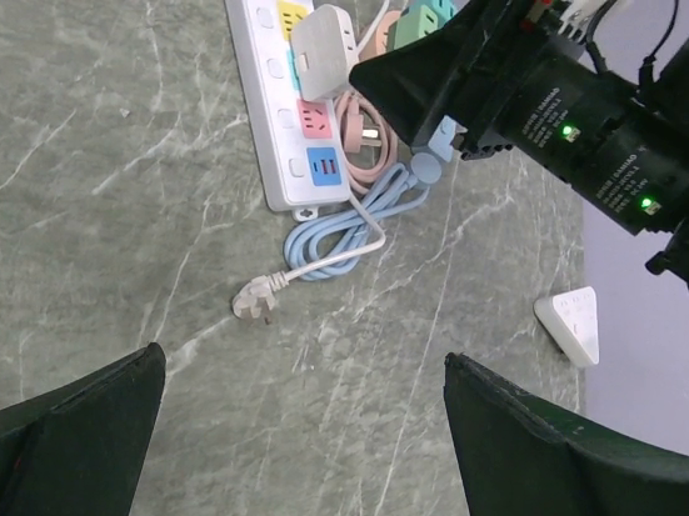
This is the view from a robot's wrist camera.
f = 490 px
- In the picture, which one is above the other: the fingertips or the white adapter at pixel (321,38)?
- The white adapter at pixel (321,38).
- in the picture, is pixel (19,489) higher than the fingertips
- No.
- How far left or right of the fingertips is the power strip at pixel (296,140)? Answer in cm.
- Left 2 cm.
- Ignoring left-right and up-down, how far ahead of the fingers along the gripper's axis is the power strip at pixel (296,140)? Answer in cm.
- 29 cm.
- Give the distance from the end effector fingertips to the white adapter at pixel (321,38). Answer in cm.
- 33 cm.
